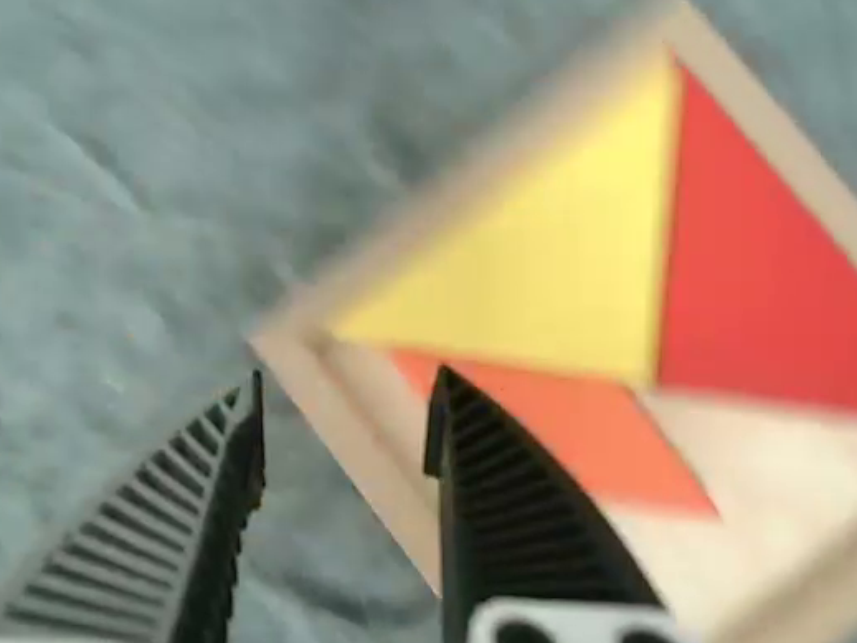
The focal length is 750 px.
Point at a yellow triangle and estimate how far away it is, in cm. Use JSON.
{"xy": [545, 281], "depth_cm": 15.4}
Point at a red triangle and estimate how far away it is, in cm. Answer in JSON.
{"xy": [768, 308], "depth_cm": 15.2}
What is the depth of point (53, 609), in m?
0.080
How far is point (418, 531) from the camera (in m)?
0.154
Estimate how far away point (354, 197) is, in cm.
16.2
